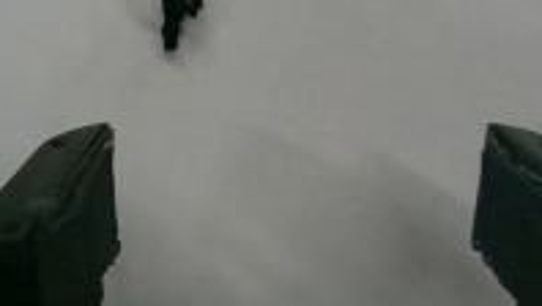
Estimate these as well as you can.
is the spot at (384,137) more distant from the lens than the spot at (75,258)
yes
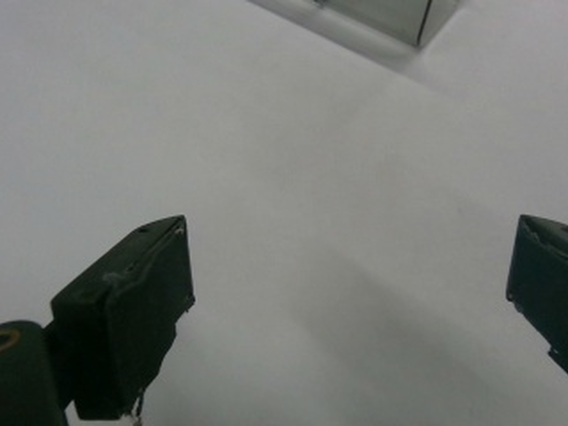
is the spot at (366,307) more distant from the lens than the spot at (80,116)
no
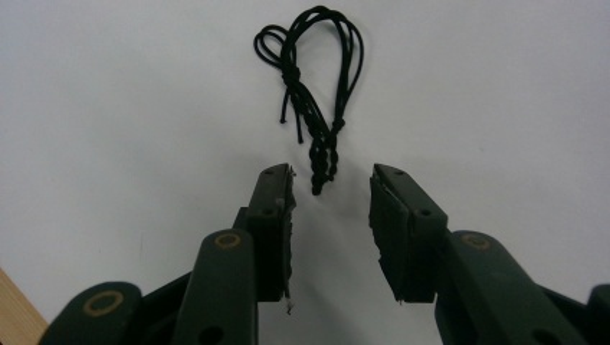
is the spot at (499,292) more distant from the lens than the spot at (233,79)
no
